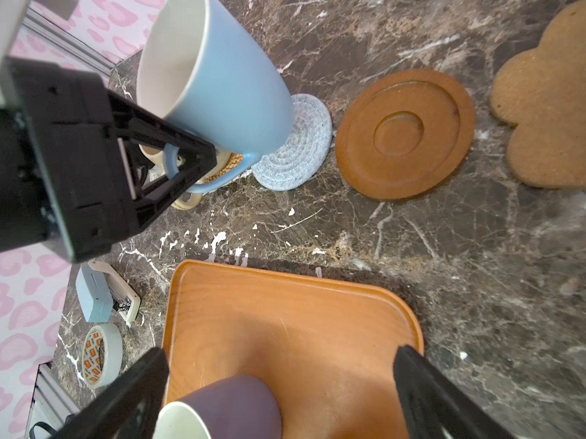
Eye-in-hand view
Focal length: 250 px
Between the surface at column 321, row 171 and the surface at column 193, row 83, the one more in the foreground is the surface at column 193, row 83.
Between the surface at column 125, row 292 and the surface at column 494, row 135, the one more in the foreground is the surface at column 494, row 135.
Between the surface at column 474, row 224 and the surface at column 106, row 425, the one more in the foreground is the surface at column 106, row 425.
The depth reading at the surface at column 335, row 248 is 242 mm.
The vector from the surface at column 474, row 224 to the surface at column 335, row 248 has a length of 108 mm.
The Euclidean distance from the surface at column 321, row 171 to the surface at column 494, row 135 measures 140 mm.
